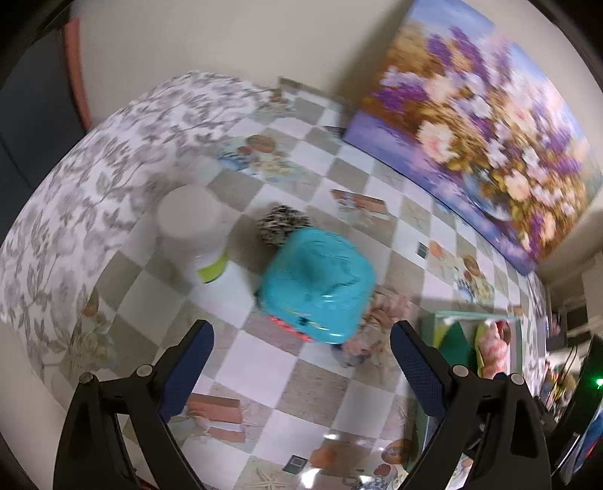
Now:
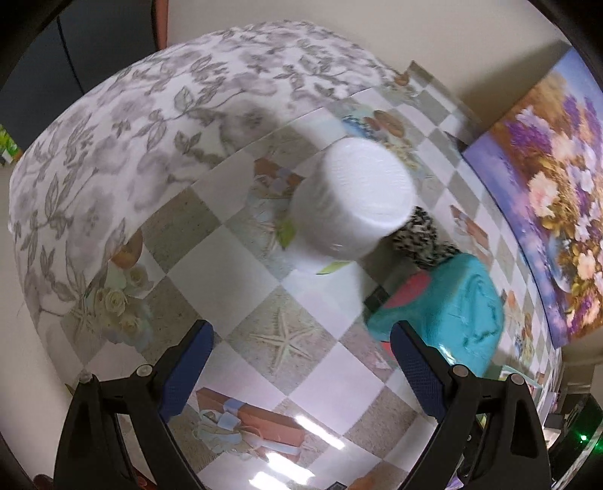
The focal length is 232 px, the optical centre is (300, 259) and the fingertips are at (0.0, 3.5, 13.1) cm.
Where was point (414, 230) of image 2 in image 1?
[266, 227]
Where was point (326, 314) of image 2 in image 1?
[224, 311]
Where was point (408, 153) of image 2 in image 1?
[280, 163]
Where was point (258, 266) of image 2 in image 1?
[170, 290]
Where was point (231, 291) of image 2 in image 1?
[157, 312]
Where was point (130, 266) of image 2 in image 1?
[94, 314]
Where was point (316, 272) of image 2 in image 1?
[204, 282]
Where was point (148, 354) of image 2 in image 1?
[118, 370]
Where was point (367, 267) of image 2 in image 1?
[250, 267]
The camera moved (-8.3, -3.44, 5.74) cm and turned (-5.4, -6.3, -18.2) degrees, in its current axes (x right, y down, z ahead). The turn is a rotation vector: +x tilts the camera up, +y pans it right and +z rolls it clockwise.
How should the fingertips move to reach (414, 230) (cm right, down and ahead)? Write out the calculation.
Match in image 1: (266, 227)
Lens distortion: too large to triangulate
Depth by eye ~ 16.5 cm
Right of the camera ~ 9.0 cm
Down from the camera ~ -2.3 cm
Offset = (right, down, depth) - fingertips = (9.0, -2.3, 16.5) - (0.0, 3.5, 13.1) = (9.0, -5.8, 3.4) cm
Between the fingers? no
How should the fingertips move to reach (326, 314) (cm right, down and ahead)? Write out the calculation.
Match in image 1: (224, 311)
Lens distortion: too large to triangulate
Depth by eye ~ 18.0 cm
Right of the camera = (x - centre x) * depth / focal length = (326 - 300) * 18.0 / 232 = 2.0 cm
Down from the camera = (y - centre y) * depth / focal length = (314 - 259) * 18.0 / 232 = 4.3 cm
Offset = (right, down, depth) - fingertips = (2.0, 4.3, 18.0) - (0.0, 3.5, 13.1) = (2.0, 0.8, 4.9) cm
Between the fingers? no
